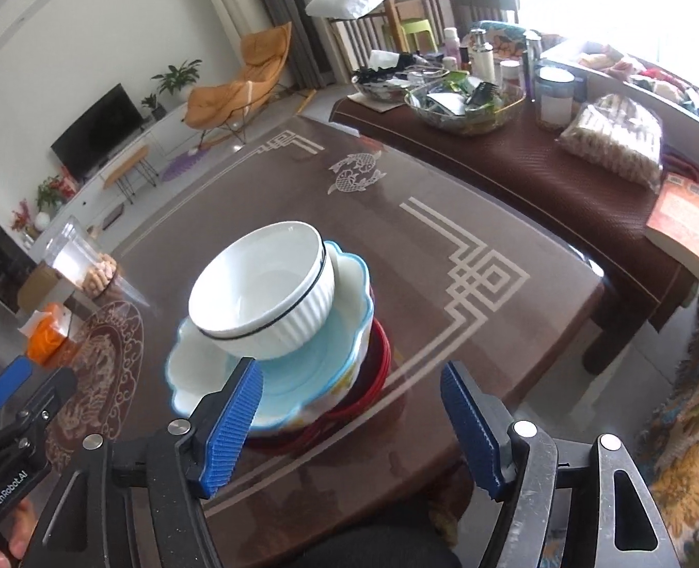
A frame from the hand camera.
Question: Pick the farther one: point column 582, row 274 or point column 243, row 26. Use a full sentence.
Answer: Comparing point column 243, row 26 and point column 582, row 274, the more distant object is point column 243, row 26.

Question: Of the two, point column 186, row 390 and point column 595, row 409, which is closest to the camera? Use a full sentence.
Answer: Between point column 186, row 390 and point column 595, row 409, the one closer to the camera is point column 186, row 390.

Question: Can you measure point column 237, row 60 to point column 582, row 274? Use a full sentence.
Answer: Taking depth into account, point column 237, row 60 and point column 582, row 274 are 3.097 metres apart.

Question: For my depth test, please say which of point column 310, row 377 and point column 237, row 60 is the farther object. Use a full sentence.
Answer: When point column 310, row 377 and point column 237, row 60 are compared by camera distance, the farther is point column 237, row 60.

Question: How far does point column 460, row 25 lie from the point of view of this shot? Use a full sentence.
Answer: Measured from the camera, point column 460, row 25 is 2.163 metres away.

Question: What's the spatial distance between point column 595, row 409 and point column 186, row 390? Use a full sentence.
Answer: As the crow flies, point column 595, row 409 to point column 186, row 390 is 0.806 metres.

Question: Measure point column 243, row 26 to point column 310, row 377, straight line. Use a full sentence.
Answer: The distance separating point column 243, row 26 and point column 310, row 377 is roughly 2.828 metres.

